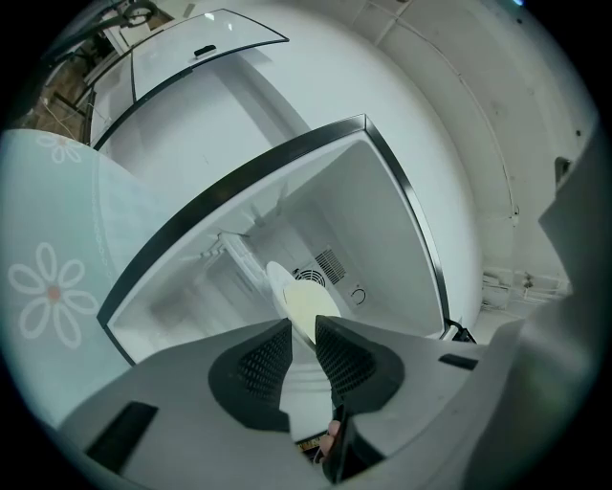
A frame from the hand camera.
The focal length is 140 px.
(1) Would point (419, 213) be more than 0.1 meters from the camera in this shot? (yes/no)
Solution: Yes.
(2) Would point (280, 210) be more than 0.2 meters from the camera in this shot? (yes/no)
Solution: Yes.
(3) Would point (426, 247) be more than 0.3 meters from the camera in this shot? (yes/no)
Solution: No.
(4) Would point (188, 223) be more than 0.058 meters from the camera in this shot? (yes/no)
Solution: Yes.
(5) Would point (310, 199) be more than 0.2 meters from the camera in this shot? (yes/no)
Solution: Yes.
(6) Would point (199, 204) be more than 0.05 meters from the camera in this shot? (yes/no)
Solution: Yes.
